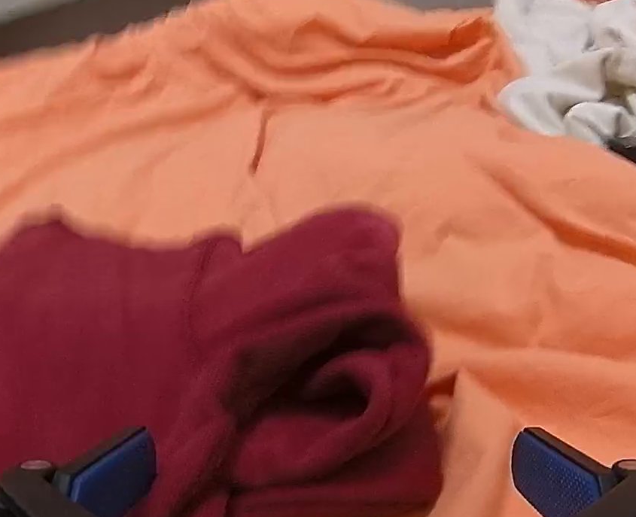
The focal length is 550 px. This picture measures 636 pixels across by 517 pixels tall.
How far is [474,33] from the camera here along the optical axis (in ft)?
2.262

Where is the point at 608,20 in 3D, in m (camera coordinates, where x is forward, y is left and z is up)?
(0.583, -0.357, 0.303)

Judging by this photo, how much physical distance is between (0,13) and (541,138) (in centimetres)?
185.7

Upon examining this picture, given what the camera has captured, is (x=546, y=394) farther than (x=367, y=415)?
Yes

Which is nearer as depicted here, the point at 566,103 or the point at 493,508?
the point at 493,508

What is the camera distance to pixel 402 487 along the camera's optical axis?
15.3cm

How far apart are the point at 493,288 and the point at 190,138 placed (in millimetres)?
428

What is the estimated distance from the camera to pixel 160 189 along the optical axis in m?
0.484

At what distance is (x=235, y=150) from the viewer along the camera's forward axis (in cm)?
53.6

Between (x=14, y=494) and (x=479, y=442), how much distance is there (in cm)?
14.2

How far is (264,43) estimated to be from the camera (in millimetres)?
791

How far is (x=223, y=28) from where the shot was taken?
32.34 inches

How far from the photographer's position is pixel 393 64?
2.371ft

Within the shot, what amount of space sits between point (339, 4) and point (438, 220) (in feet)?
1.873

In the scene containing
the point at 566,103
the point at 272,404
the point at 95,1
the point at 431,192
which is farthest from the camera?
the point at 95,1

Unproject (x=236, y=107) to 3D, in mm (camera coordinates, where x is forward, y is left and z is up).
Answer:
(754, 113, 210)

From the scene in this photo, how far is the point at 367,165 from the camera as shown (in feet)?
1.301

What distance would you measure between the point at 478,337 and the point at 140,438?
0.196 meters

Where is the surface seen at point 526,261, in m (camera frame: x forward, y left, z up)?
(0.298, -0.117, -0.001)

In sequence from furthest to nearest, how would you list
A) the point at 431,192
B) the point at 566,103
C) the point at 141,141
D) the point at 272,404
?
the point at 141,141
the point at 566,103
the point at 431,192
the point at 272,404

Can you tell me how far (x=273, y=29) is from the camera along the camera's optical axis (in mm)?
786

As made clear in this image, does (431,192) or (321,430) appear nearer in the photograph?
(321,430)

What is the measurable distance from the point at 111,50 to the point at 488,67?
61.9cm
